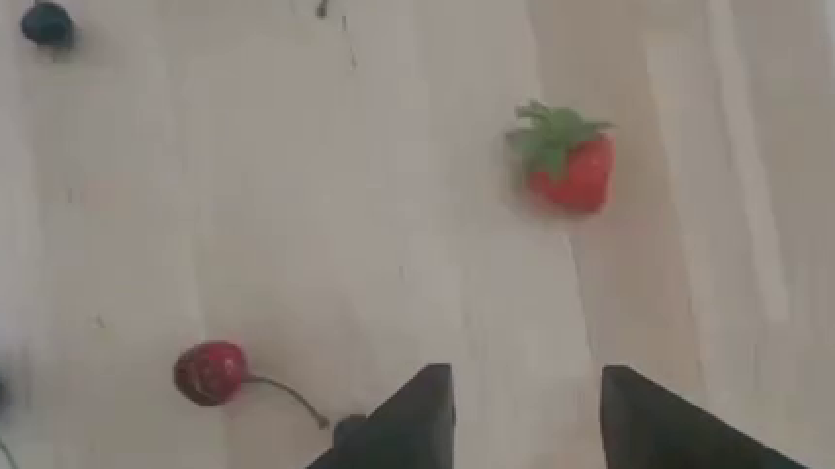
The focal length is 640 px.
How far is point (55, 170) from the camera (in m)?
0.21
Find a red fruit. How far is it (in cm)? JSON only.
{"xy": [210, 370], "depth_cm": 20.7}
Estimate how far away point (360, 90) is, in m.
0.24
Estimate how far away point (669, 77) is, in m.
0.27
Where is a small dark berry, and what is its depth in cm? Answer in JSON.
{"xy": [49, 28], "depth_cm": 21.2}
